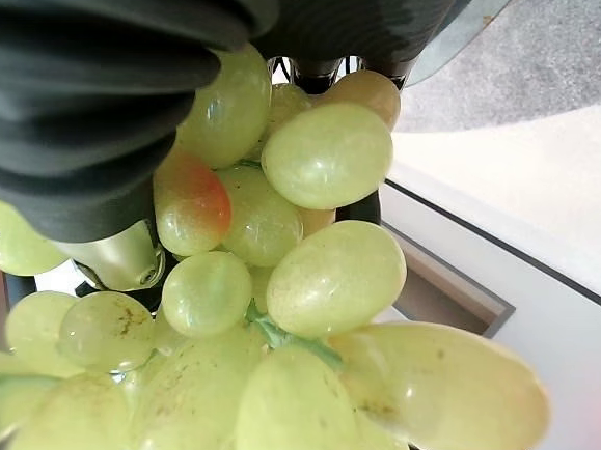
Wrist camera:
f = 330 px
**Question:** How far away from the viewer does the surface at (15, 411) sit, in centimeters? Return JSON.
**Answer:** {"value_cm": 8.0}

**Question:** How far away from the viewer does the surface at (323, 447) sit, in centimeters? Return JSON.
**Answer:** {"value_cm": 6.6}

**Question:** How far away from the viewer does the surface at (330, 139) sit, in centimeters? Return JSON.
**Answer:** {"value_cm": 7.5}

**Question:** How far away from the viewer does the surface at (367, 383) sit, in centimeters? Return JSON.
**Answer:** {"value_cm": 7.3}

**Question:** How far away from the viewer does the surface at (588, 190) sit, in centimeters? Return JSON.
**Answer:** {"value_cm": 95.0}

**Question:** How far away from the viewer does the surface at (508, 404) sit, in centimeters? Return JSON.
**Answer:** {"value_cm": 6.4}

